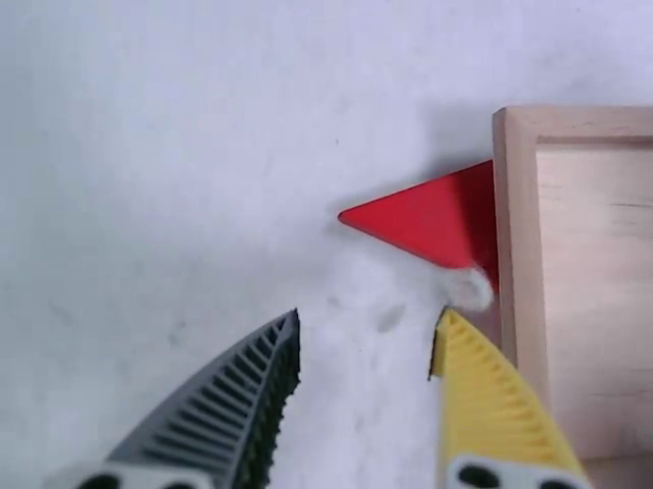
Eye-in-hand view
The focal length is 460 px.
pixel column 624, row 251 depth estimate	16.3 cm.
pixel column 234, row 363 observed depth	10.3 cm.
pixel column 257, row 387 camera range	9.7 cm.
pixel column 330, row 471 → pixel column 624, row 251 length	12.8 cm.
